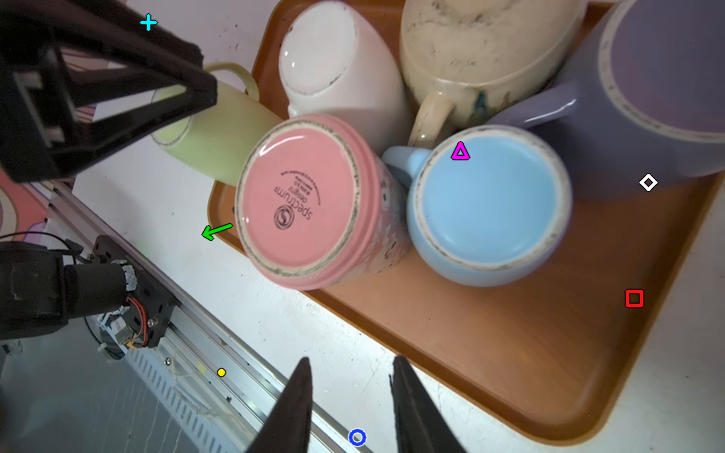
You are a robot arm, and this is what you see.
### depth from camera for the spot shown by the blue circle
0.228 m

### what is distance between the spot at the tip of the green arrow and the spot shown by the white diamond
0.388 m

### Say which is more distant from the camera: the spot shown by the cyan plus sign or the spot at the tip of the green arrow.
the spot at the tip of the green arrow

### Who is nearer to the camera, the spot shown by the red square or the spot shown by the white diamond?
the spot shown by the white diamond

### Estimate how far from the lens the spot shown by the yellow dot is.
0.295 m

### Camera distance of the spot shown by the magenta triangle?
0.117 m

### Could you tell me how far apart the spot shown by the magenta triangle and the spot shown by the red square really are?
0.159 m

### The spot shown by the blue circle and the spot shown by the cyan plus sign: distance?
0.318 m

